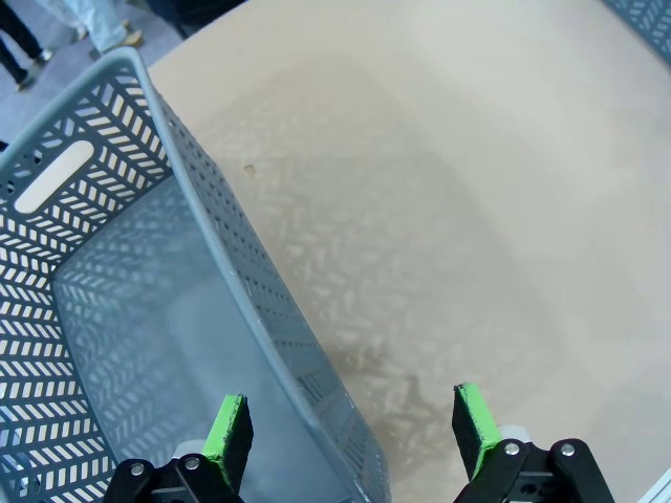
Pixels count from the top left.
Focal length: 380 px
* **the point at (x=255, y=313) depth from viewpoint:** 5.1 inches
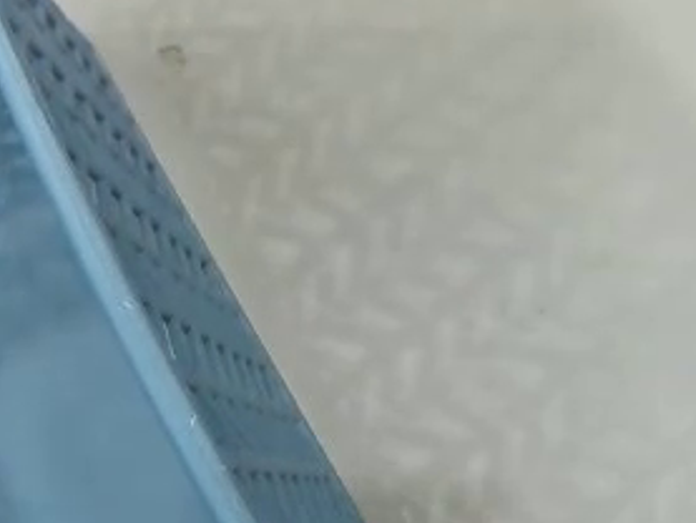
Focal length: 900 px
* **the point at (x=511, y=54) depth from viewpoint:** 10.5 inches
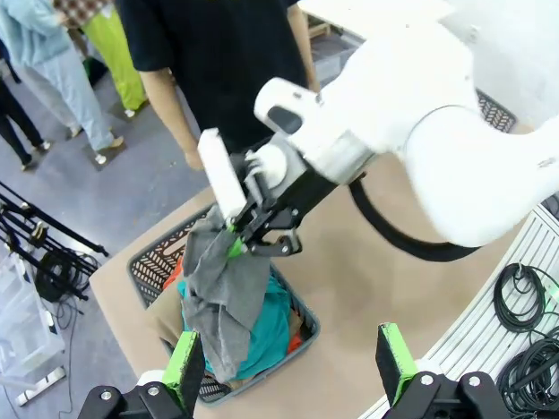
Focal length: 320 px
* **the point at (x=520, y=380) depth from viewpoint:** 20.7 inches
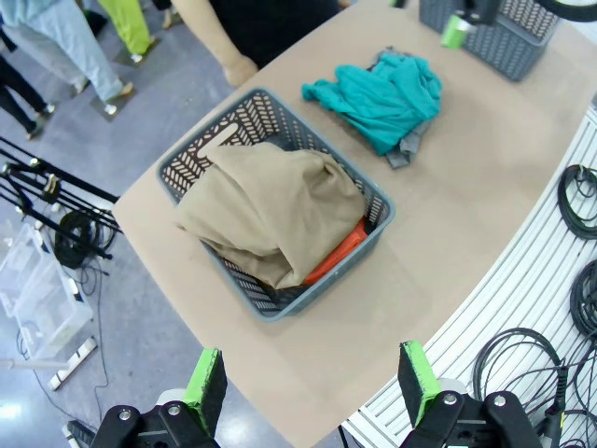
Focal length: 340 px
* **the point at (x=288, y=12) depth from viewpoint:** 27.3 inches
